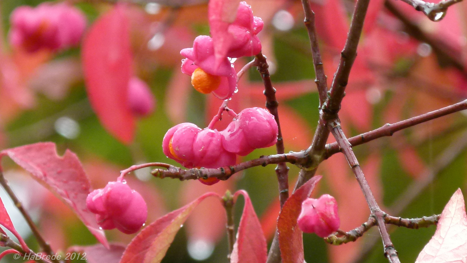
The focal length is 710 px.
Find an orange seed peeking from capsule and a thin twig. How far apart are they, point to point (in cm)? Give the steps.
Orange seed peeking from capsule: at (204, 81), depth ~ 13.4 cm
Thin twig: at (273, 111), depth ~ 14.8 cm
Difference in the image plane ~ 1.5 cm
Depth difference = 14.8 - 13.4 = 1.4 cm
Total distance = sqrt(difference in the image plane**2 + depth difference**2) = sqrt(1.5**2 + 1.4**2) = 2.1 cm
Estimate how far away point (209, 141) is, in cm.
13.8
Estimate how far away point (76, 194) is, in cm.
16.3
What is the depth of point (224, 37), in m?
0.12
